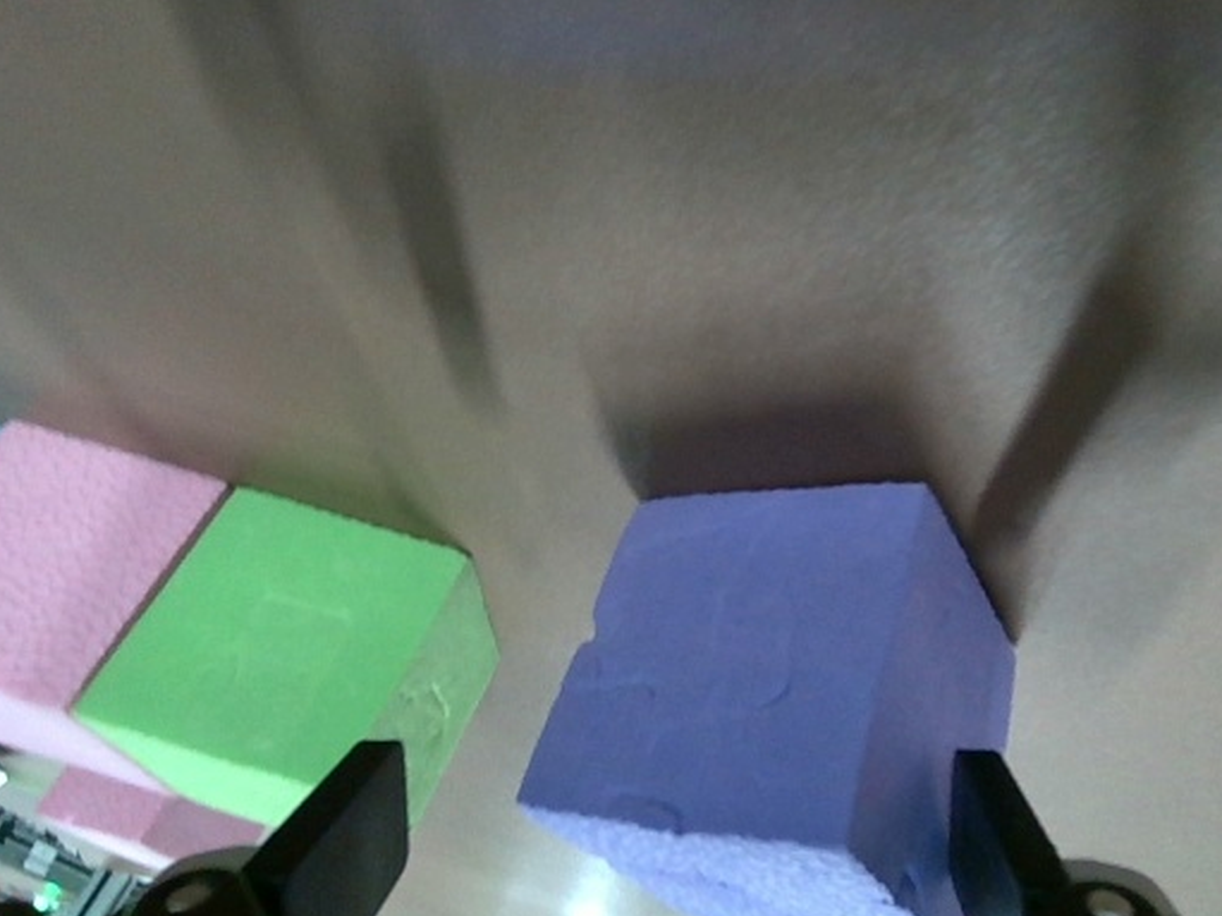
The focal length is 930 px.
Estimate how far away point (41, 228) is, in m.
0.161
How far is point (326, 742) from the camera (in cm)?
19.4
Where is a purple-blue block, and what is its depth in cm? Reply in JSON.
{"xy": [766, 709], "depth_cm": 13.3}
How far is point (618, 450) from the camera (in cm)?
16.7
